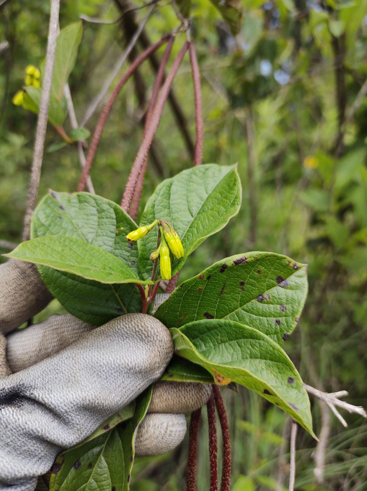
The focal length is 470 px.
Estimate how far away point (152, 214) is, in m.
0.262
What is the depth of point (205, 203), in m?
0.260
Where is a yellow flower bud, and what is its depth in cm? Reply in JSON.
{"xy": [165, 260], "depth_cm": 22.8}
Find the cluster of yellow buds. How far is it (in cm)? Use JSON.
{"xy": [163, 245], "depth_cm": 22.9}
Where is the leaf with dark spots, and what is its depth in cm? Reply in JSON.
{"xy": [243, 298], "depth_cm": 23.4}
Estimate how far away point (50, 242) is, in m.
0.214
